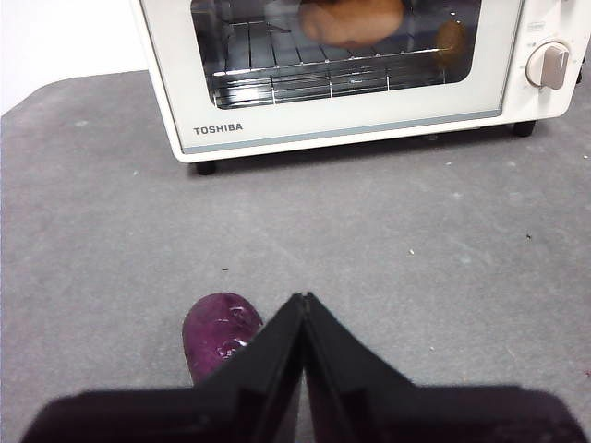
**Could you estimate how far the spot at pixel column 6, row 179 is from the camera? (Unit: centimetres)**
44.6 centimetres

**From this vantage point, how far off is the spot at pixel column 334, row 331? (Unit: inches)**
4.0 inches

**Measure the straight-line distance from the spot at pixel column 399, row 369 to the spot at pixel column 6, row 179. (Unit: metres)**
0.445 metres

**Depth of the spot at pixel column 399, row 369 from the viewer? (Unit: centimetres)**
22.7 centimetres

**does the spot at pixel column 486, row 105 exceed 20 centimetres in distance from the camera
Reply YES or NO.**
YES

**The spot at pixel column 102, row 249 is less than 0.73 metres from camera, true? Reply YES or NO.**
YES

